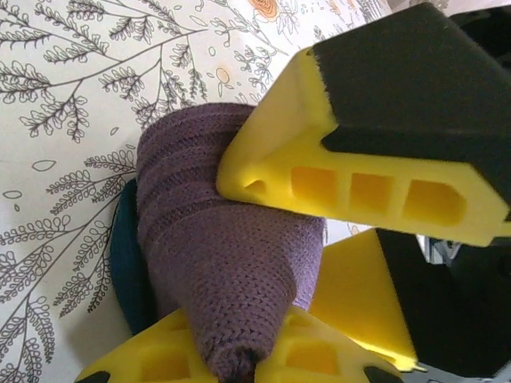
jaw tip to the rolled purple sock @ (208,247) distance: 2.9 cm
